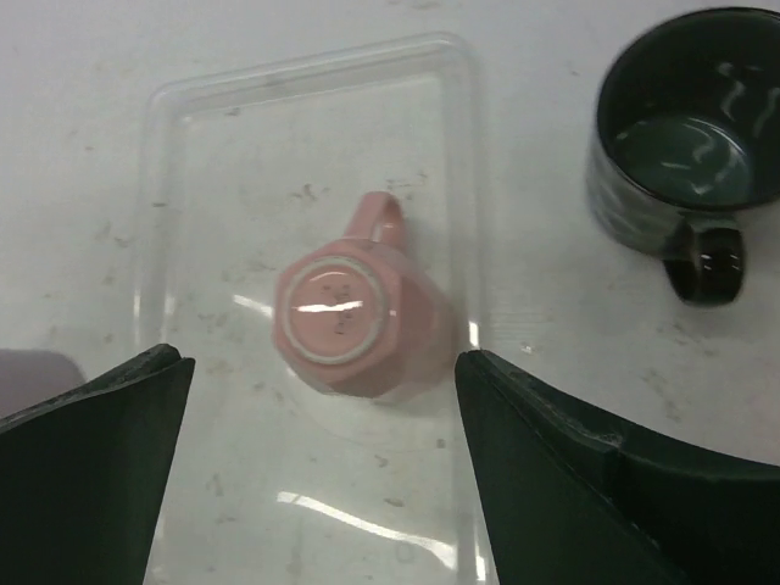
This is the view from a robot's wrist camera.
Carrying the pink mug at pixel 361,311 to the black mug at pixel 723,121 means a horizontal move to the right in the frame.
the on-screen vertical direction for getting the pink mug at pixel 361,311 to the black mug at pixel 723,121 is up
